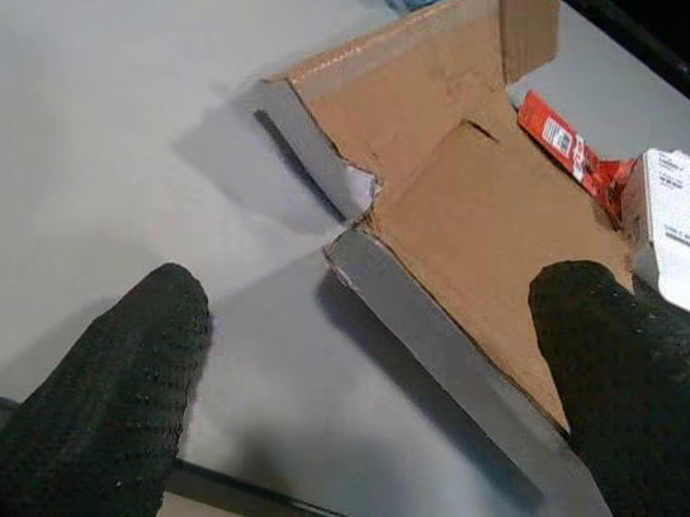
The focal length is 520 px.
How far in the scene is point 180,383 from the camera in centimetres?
9.0

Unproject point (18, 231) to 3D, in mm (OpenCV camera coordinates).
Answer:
(-65, -5, 99)

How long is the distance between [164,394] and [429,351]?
59 mm

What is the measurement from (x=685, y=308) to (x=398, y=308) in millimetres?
176

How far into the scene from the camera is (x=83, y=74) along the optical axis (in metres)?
0.13

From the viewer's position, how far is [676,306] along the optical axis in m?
0.23

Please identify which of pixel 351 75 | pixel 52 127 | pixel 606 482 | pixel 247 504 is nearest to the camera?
pixel 606 482

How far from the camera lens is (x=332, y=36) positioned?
0.743ft

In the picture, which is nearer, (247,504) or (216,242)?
(247,504)

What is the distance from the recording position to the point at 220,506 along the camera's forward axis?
9.7 cm

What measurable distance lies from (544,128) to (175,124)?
217mm

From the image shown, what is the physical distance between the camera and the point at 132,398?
2.67 inches

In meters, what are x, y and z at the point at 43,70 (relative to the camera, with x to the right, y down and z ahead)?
(-0.076, -0.047, 0.125)

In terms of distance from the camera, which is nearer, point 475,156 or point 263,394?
point 263,394

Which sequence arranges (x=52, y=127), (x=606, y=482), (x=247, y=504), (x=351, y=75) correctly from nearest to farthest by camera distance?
1. (x=606, y=482)
2. (x=247, y=504)
3. (x=52, y=127)
4. (x=351, y=75)

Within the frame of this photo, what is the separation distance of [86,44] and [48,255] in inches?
2.86

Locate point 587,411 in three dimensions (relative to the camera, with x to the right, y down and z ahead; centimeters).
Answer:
(3.8, 2.4, 8.1)

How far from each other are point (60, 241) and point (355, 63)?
0.11 m

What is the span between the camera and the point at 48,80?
0.12 m

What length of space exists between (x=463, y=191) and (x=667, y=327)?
0.13 m

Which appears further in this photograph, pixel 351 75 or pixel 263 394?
pixel 351 75

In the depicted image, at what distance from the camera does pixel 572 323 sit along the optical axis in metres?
0.09

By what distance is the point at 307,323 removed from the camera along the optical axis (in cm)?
12.4
